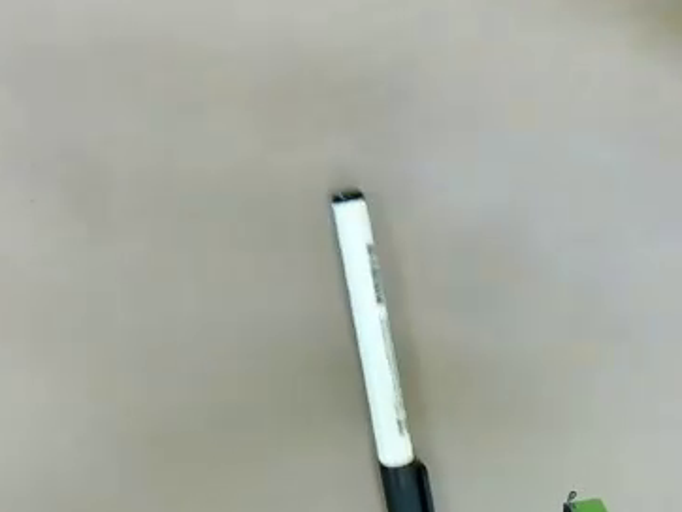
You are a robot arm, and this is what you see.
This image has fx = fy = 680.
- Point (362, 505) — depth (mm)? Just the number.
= 226
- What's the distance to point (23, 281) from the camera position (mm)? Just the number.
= 214
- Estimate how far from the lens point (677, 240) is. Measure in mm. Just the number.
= 210
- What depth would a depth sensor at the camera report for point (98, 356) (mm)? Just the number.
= 218
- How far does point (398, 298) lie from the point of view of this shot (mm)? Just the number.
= 214
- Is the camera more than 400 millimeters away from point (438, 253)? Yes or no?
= no
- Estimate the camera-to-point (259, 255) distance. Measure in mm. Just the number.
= 212
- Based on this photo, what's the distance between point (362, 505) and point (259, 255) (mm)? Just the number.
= 94
